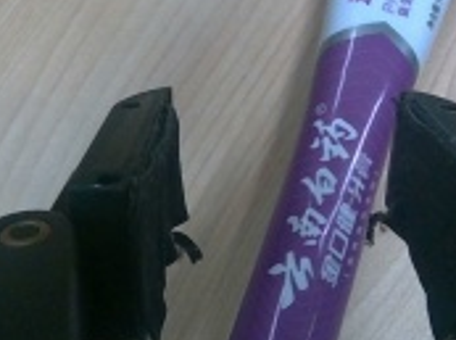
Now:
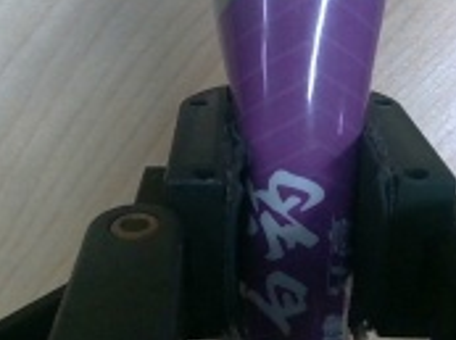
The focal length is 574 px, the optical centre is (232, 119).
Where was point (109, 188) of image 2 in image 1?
hidden
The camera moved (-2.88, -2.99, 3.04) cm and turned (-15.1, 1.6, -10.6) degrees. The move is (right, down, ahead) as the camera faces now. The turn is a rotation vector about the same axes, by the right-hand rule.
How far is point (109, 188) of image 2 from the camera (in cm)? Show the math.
In image 1: hidden, so can't triangulate
Estimated depth ≈ 16.0 cm
